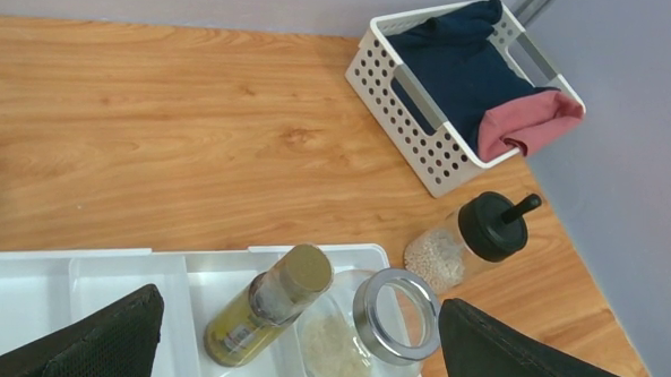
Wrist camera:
Query: sideways offset the dark-capped shaker @ (476, 237) vs gripper
1. 15 cm to the right
2. 15 cm to the left
Result: 1
Query: so is the white tray @ (43, 276) left of the tool tip or what
1. No
2. Yes
Result: 2
Query: What's the remaining forward stroke to the white tray @ (43, 276)?
1. 51 cm
2. 12 cm
3. 25 cm
Result: 2
Query: How far does the hand have to reach forward to get level with the dark-capped shaker @ (476, 237)?
1. 11 cm
2. 4 cm
3. 20 cm
4. 6 cm
Result: 3
